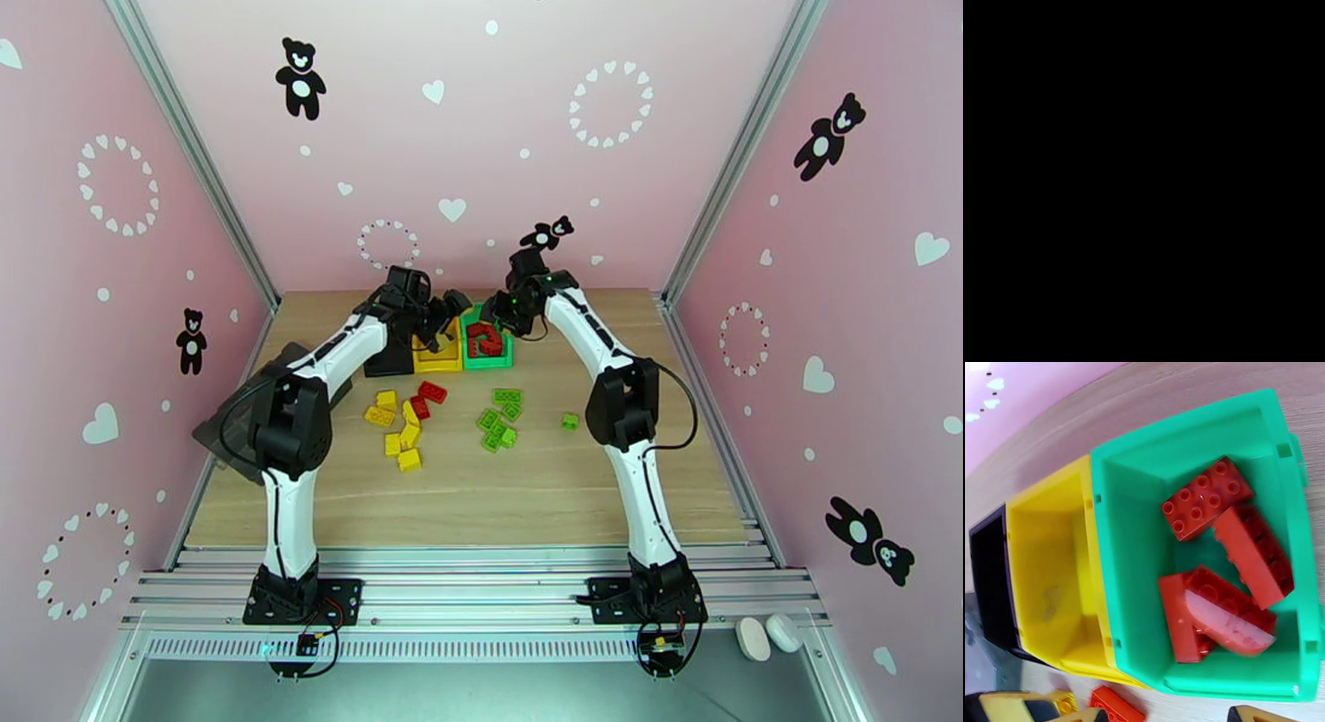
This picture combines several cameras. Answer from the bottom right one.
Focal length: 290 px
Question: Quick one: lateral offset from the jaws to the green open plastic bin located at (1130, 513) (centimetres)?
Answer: Left: 2.3 centimetres.

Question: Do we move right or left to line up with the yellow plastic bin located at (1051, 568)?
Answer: Left.

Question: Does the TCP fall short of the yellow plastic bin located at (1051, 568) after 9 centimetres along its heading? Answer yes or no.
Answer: Yes.

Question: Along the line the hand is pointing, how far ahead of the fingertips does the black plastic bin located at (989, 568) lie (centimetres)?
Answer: 23.0 centimetres.

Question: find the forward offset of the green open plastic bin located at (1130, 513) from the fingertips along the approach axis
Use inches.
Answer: 5.0 inches.

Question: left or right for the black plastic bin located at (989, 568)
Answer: Left.

